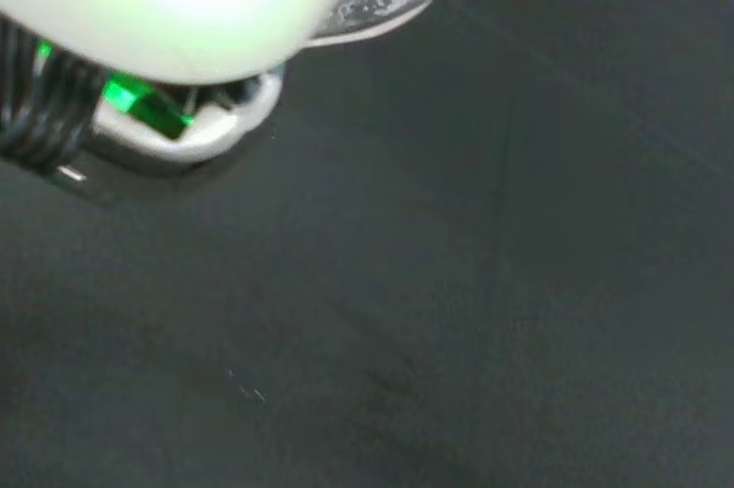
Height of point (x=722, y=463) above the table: 0.0 centimeters
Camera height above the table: 28.1 centimeters
